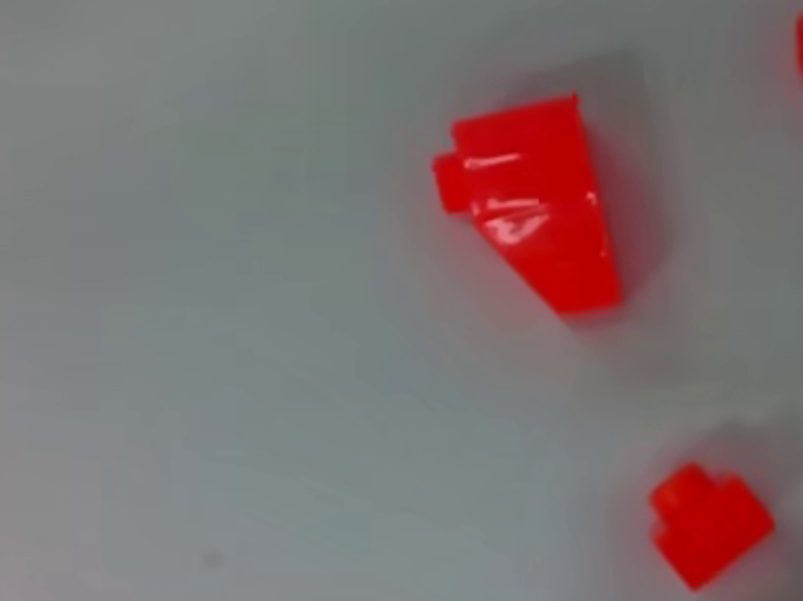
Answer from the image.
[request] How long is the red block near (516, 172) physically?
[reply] Approx. 28 mm
